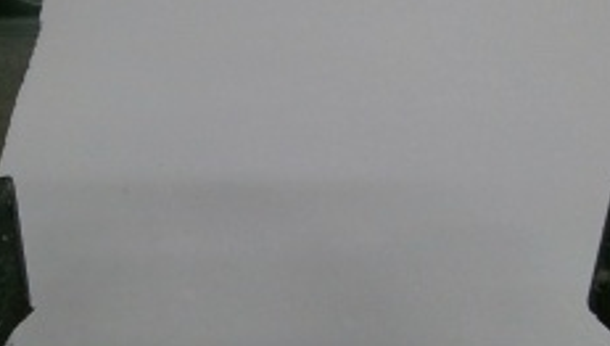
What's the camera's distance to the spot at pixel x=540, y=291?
7.6 inches
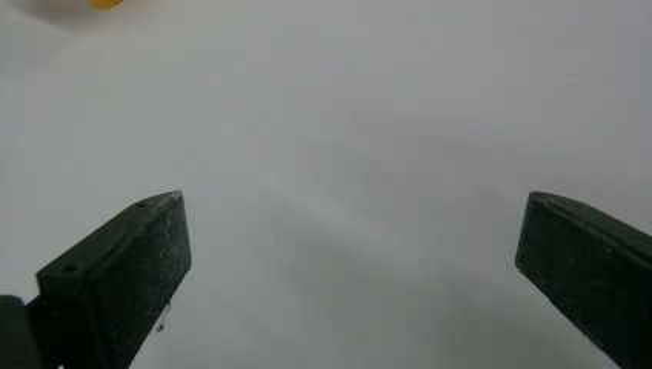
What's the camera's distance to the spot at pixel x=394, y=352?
4.3 inches
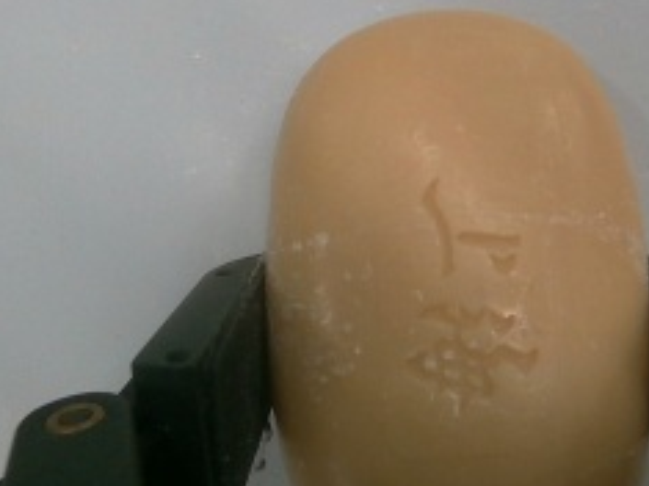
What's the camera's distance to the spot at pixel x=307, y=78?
3.3 inches
